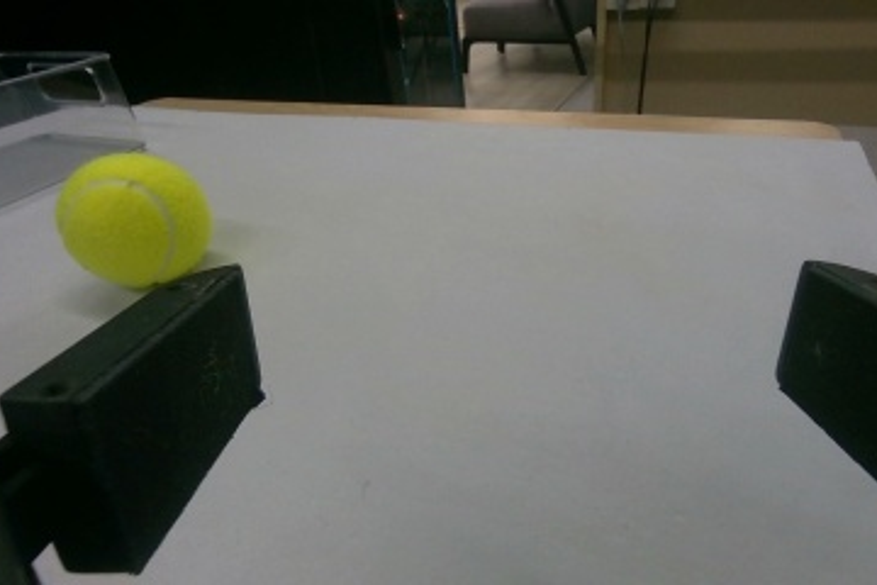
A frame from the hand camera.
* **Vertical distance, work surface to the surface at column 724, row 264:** 0.0cm
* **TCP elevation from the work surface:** 7.5cm
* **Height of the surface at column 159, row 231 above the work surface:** 3.5cm
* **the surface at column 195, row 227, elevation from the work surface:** 2.8cm
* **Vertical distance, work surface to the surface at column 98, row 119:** 3.7cm
